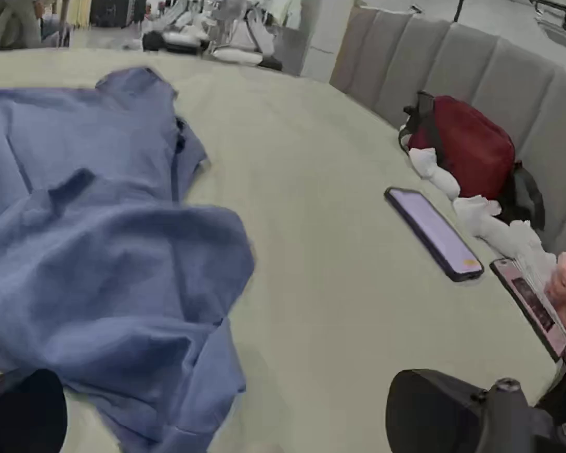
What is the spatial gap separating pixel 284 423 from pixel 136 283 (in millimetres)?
109

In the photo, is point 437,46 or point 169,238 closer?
point 169,238

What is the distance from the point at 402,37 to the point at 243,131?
2.194 feet

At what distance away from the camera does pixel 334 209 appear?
1.041 ft

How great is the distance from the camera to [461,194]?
19.54 inches

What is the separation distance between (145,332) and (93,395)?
0.046 metres

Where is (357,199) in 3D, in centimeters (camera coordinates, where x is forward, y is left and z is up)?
(35.6, -9.2, 3.2)

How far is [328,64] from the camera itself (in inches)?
111.81

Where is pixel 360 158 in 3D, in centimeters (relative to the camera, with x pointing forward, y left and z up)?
(48.1, -13.3, 11.1)

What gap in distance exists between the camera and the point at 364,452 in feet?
0.425

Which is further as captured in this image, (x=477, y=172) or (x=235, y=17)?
(x=235, y=17)

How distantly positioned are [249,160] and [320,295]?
0.198 m

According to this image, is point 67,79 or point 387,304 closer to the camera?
point 387,304

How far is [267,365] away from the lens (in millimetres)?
157

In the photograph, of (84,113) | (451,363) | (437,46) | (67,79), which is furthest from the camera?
(437,46)

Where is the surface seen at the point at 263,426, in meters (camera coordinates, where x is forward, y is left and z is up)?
(0.128, 0.006, -0.101)

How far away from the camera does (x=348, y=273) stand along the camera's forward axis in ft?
0.800

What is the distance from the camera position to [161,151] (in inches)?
10.13

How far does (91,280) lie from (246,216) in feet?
0.494

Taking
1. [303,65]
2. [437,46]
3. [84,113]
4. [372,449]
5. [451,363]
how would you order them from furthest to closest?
1. [303,65]
2. [437,46]
3. [84,113]
4. [451,363]
5. [372,449]

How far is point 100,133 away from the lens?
27.6 cm

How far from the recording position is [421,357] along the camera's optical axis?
19.6 cm

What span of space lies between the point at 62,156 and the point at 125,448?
25.9cm
